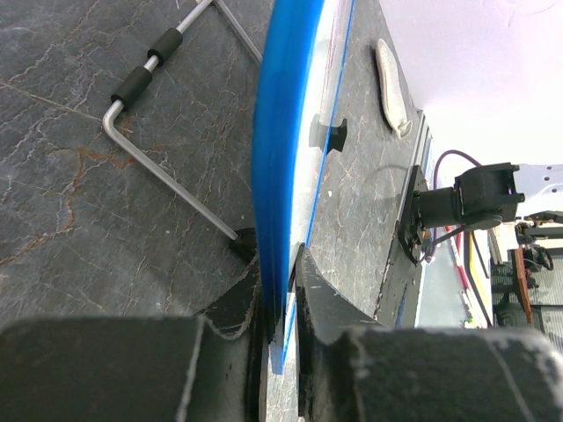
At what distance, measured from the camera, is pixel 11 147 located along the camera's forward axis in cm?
14.0

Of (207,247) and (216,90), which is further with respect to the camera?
(216,90)

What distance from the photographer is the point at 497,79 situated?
68.8 centimetres

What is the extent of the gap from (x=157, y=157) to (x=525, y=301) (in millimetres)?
2939

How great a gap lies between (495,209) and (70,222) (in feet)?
1.663

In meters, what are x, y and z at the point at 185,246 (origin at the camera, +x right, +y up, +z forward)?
(-0.059, -0.020, 0.201)

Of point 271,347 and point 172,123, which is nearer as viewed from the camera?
point 271,347

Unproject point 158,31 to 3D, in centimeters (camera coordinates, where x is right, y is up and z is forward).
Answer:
(-7.8, 11.0, 20.9)

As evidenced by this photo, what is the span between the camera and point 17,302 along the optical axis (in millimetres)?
133

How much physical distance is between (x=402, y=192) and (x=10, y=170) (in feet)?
1.695

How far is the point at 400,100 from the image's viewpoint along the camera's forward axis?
0.583 metres

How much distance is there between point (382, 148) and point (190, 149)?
0.364 metres

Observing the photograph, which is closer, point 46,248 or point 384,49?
point 46,248

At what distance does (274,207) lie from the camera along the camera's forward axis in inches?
2.97

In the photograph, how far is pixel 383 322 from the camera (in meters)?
0.415

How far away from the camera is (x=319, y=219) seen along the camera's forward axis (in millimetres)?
331

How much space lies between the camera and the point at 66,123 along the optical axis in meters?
0.158
